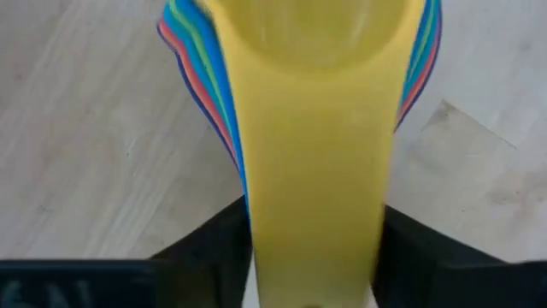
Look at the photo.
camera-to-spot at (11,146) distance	14.3 cm
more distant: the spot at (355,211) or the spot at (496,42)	the spot at (496,42)
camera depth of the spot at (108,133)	14.3 cm
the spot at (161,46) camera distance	14.1 cm
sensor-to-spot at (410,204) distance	14.5 cm
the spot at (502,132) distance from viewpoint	14.4 cm
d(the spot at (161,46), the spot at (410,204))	15.3 cm
